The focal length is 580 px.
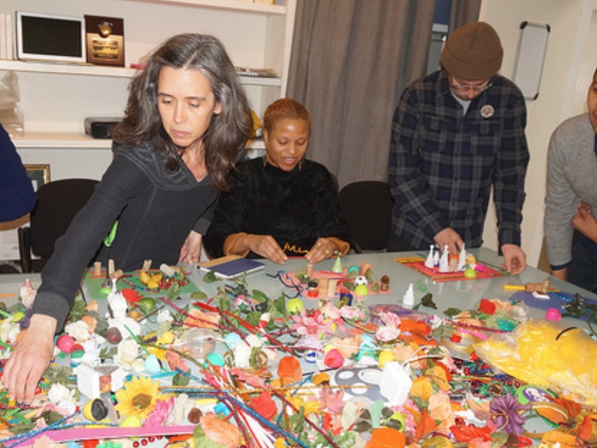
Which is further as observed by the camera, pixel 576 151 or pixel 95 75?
pixel 95 75

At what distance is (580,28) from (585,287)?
280 cm

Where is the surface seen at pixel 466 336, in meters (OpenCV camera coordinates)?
(0.47, 0.32, 1.67)

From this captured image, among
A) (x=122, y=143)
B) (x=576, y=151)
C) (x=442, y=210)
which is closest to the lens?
(x=122, y=143)

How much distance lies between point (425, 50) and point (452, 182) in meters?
1.67

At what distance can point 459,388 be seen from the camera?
55.2 inches

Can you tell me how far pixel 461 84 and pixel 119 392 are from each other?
208cm

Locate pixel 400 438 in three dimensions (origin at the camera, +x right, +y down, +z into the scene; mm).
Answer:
(191, 405, 1085)

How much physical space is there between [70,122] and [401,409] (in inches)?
117

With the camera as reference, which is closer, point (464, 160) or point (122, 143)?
point (122, 143)

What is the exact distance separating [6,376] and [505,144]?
7.82 feet

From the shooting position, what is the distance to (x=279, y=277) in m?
2.03

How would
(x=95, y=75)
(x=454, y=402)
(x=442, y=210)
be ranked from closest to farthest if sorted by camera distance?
(x=454, y=402) → (x=442, y=210) → (x=95, y=75)

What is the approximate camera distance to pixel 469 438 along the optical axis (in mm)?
1174

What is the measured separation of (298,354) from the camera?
1.49m

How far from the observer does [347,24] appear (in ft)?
12.6

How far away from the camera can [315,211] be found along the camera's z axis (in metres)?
2.71

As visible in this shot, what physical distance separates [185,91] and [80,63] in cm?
196

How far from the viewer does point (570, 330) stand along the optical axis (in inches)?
58.7

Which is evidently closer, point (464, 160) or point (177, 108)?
point (177, 108)

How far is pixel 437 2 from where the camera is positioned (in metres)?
4.42

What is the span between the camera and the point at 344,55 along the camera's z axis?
389 centimetres

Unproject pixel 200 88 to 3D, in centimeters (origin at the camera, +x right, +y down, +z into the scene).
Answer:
(-26, -36, 155)
